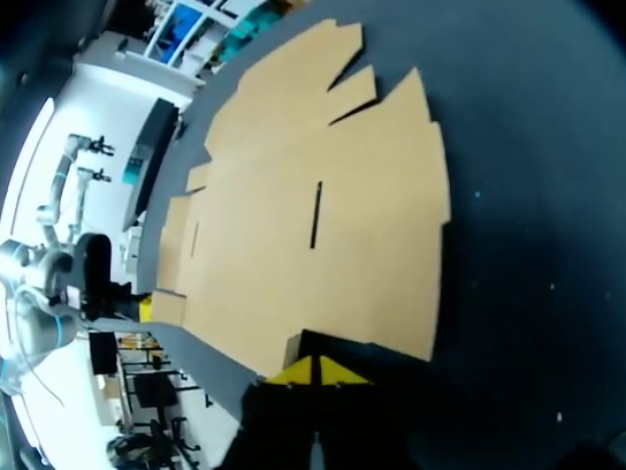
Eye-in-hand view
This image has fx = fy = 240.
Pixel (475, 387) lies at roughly 6.7 centimetres from the camera.
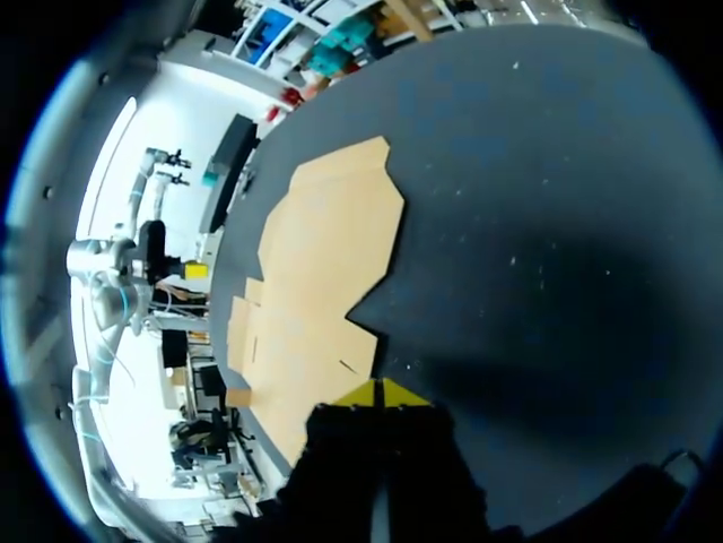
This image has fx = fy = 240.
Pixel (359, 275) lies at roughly 19.4 centimetres from the camera.
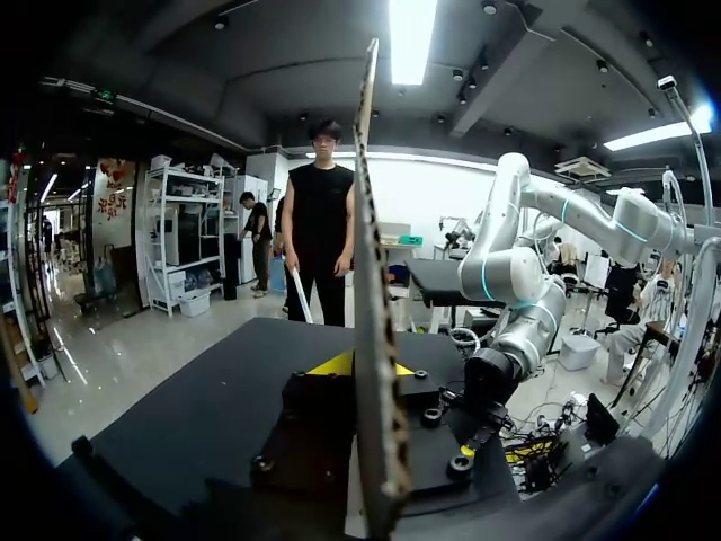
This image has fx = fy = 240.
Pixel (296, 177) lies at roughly 115.7 centimetres from the camera.
